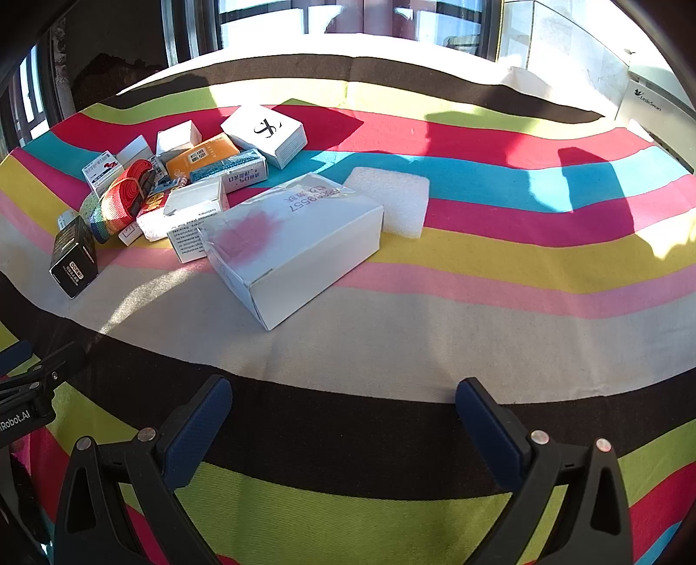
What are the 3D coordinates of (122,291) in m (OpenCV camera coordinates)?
(-0.157, -0.004, 0.139)

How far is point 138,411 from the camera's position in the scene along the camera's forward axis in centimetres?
9.3

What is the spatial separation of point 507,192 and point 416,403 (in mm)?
210

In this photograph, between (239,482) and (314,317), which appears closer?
(239,482)

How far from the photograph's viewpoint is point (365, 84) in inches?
9.02

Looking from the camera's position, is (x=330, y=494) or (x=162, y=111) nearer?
(x=330, y=494)

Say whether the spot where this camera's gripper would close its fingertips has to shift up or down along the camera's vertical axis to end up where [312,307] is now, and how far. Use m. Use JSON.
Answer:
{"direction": "up", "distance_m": 0.032}

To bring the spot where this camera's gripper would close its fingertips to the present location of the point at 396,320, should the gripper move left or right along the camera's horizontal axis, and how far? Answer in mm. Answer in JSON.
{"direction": "right", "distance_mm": 24}

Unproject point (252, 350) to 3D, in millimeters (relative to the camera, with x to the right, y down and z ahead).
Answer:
(-43, 24, 117)

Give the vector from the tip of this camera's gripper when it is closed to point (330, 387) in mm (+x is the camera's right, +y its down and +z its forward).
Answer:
(-7, 1, -21)

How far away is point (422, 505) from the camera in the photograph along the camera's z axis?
0.249 feet

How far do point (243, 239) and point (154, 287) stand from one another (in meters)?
0.082

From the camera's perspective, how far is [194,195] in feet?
0.437

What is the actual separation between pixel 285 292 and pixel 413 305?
0.064 metres

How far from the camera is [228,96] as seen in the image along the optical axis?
228mm

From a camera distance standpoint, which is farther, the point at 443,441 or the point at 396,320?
the point at 396,320

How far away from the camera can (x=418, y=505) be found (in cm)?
7.6

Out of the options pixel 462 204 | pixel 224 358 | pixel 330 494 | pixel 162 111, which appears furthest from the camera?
pixel 162 111

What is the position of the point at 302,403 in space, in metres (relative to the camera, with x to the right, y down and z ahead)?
(-0.018, 0.043, 0.103)

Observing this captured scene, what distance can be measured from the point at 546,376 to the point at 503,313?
44 millimetres

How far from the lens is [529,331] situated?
0.122 m

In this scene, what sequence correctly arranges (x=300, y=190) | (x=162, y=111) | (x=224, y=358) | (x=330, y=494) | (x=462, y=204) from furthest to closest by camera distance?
(x=162, y=111) → (x=462, y=204) → (x=300, y=190) → (x=224, y=358) → (x=330, y=494)

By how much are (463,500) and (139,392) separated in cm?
15.6

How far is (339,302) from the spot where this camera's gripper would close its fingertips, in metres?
0.035

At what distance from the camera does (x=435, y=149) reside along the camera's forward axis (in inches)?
9.05

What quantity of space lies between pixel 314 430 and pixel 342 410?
1.4 centimetres

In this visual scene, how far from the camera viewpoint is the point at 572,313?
12.7 centimetres
